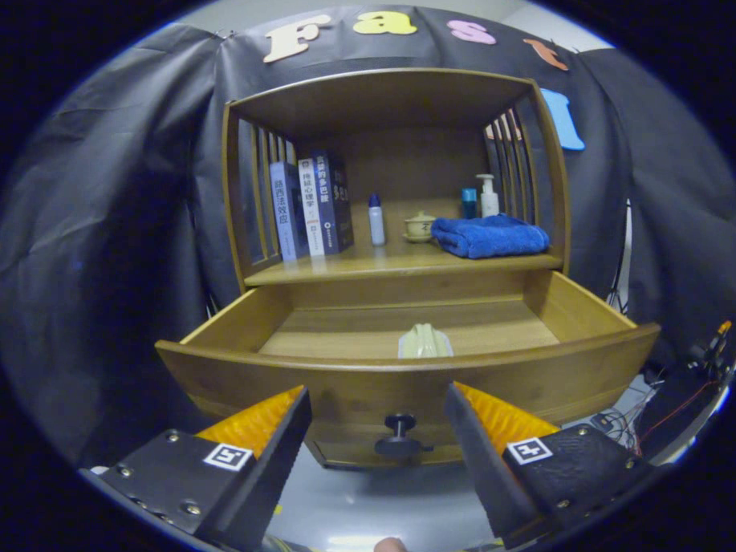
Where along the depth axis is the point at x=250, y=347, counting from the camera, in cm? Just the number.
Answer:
38.8
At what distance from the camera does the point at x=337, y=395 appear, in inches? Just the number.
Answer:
6.6
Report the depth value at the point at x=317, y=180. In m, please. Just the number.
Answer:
0.549
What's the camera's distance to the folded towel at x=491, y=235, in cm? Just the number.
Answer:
40.0
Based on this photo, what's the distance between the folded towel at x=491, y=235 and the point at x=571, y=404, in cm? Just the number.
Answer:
32.5
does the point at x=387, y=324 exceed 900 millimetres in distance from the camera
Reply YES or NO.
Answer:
NO
